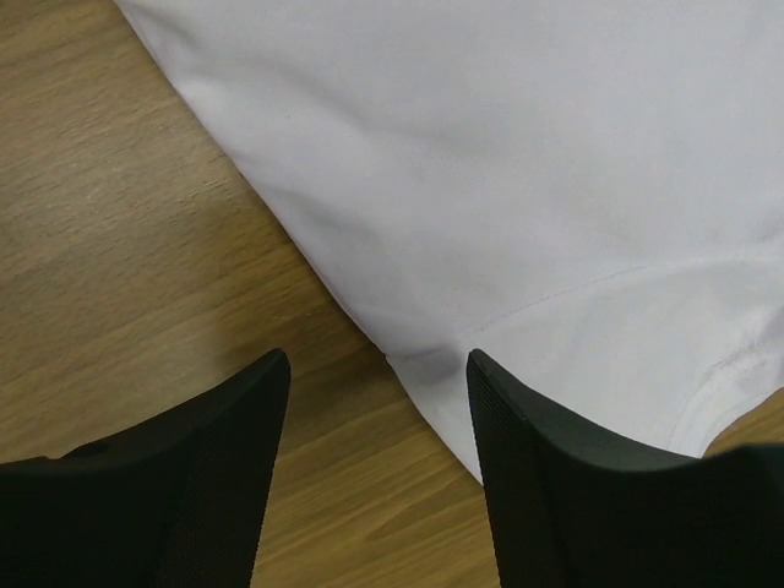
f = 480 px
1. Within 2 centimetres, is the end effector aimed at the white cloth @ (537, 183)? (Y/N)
N
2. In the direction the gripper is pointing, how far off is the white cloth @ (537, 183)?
about 5.2 centimetres
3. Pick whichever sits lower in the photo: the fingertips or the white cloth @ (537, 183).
the fingertips
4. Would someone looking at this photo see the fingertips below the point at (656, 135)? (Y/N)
Y
